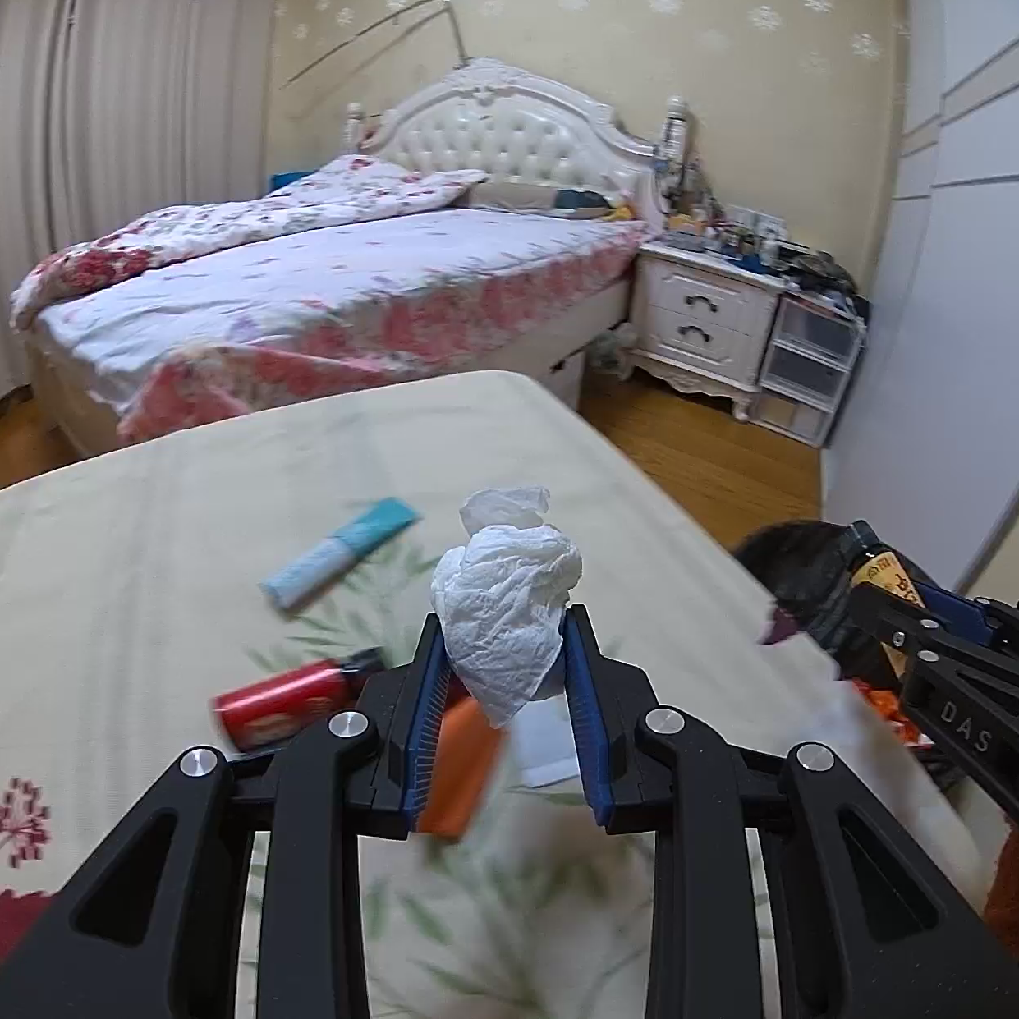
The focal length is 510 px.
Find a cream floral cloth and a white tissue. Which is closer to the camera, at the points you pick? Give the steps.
Cream floral cloth: pixel (89, 583), depth ≈ 20.9 cm
White tissue: pixel (499, 590), depth ≈ 10.6 cm
Depths: 10.6 < 20.9
Closer: white tissue
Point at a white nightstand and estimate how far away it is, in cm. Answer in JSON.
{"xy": [700, 313], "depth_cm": 160.3}
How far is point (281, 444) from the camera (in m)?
0.322
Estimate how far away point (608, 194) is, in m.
1.808
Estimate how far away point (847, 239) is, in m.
1.471
